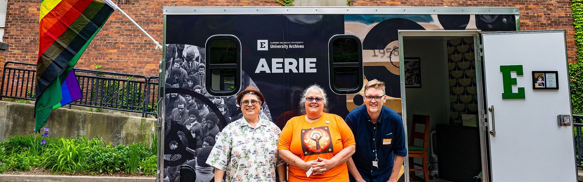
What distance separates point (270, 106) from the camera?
12.0ft

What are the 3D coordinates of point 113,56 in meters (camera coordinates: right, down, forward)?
(-4.91, -0.97, 9.40)

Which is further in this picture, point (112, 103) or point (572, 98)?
point (572, 98)

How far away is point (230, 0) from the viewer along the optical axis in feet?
31.2

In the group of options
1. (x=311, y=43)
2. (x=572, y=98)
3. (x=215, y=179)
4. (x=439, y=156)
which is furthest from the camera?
(x=572, y=98)

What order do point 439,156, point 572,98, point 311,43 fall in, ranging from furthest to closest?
1. point 572,98
2. point 439,156
3. point 311,43

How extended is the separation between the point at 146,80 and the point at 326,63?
5.74 meters

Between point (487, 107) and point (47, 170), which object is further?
point (47, 170)

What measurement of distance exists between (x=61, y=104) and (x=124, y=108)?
3628 mm

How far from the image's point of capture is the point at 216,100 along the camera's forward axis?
3.67 metres

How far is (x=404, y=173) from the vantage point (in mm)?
3709

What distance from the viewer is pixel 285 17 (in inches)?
149

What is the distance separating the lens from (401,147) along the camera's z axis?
132 inches

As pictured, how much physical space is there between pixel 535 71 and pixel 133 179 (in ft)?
20.3

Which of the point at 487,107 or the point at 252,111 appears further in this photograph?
the point at 487,107

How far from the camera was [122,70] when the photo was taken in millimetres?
9389

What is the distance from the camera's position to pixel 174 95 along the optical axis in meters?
3.67

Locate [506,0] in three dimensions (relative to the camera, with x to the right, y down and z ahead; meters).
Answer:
(6.15, -2.60, 9.83)

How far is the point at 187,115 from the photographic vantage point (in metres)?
3.66

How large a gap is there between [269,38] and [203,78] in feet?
2.75

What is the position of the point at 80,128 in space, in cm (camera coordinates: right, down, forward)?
(-471, 84, 760)

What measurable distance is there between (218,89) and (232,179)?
117cm

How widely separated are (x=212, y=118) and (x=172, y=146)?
1.70ft
